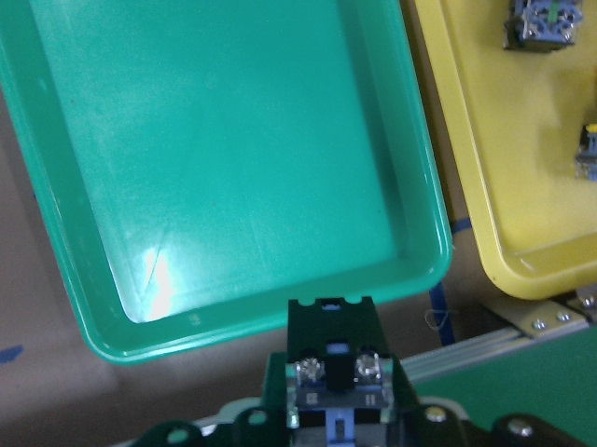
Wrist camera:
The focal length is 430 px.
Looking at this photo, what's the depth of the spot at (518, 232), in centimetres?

Around 30.4 cm.

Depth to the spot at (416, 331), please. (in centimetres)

Roughly 31.4 cm.

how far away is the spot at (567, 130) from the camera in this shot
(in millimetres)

Somewhere near 297 mm.

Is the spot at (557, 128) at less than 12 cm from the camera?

no

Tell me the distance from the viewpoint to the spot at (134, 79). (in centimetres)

29.0 cm.

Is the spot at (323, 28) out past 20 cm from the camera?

yes

